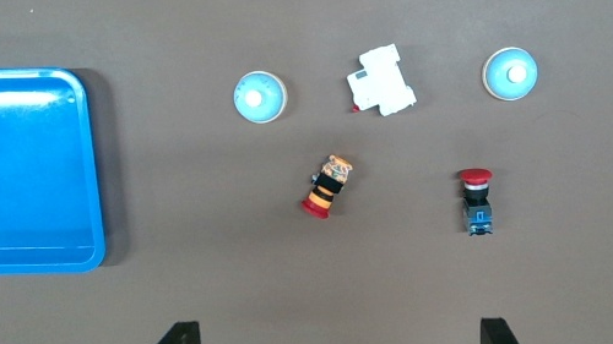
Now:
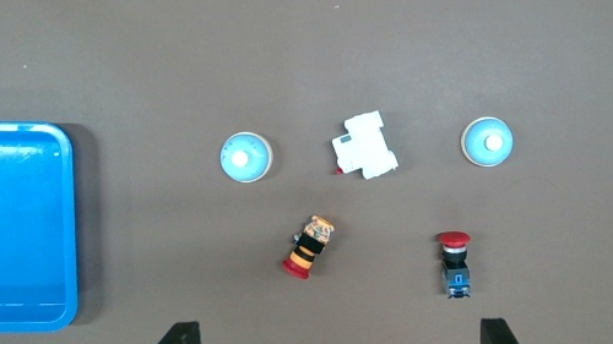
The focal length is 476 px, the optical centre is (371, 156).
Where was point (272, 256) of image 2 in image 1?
[291, 197]
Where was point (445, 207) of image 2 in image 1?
[466, 143]
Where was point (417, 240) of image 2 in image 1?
[437, 177]
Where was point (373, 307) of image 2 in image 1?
[394, 246]
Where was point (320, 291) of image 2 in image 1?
[340, 231]
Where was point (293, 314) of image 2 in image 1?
[314, 253]
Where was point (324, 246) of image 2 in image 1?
[342, 186]
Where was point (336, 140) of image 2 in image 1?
[351, 76]
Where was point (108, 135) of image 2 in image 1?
[121, 79]
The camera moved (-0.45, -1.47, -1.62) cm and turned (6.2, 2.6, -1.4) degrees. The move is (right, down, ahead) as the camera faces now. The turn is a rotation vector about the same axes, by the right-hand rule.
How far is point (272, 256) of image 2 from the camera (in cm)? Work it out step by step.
In image 1: (291, 197)
Lens distortion: small
Corrected for the turn = (291, 197) rotated by (-6.2, -2.6, 1.4) degrees = (266, 248)
Shift in y = 248 - 256 = -8 px, too small to triangulate
Depth by eye ≈ 62.2 cm
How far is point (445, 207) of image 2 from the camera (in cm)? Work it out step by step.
In image 1: (466, 143)
Lens distortion: small
Corrected for the turn = (466, 143) rotated by (-6.2, -2.6, 1.4) degrees = (444, 197)
Shift in y = 197 - 207 = -10 px
Pixels from centre = 197 - 156 = 41 px
Depth = (focal length * move down - pixels from centre * move ahead) / shift = (476 * (-1.47) - 41 * (-1.62)) / (-10) = (-699.72 - (-66.42)) / (-10) = -633.3 / (-10) = 63.3 cm
